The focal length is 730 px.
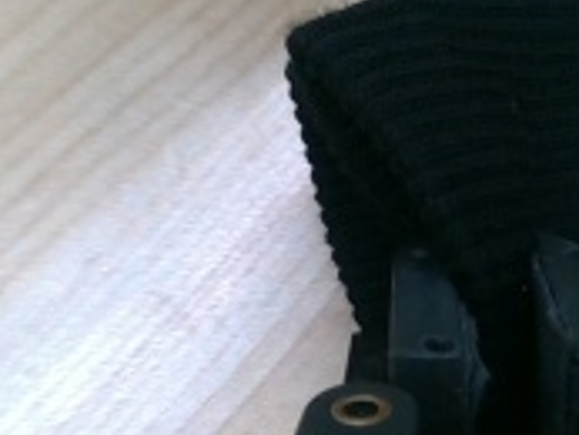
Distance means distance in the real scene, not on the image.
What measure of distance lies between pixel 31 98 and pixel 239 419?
0.076 meters

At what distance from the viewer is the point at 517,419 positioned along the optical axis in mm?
90

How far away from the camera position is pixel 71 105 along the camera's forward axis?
0.157m

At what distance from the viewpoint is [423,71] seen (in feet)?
0.317

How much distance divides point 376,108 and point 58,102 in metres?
0.085

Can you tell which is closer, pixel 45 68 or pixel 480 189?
pixel 480 189

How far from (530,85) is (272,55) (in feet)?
0.206

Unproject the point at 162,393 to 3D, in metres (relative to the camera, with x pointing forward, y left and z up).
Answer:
(0.145, 0.024, -0.034)

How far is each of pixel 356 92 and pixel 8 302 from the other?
0.089 m

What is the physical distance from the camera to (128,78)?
0.514ft

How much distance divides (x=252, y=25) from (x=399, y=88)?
0.069 m

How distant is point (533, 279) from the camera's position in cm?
8.9

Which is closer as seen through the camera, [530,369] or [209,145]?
[530,369]

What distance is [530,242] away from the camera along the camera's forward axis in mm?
94

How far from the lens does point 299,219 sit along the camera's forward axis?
0.490ft

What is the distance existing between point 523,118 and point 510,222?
0.066 feet

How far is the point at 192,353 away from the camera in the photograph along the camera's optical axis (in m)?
0.146

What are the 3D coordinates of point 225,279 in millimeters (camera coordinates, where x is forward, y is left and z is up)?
(148, 12, -12)

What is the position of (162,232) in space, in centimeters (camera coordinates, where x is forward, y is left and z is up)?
(15.1, 2.4, -0.3)

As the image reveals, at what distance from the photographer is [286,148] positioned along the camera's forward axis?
0.498 feet
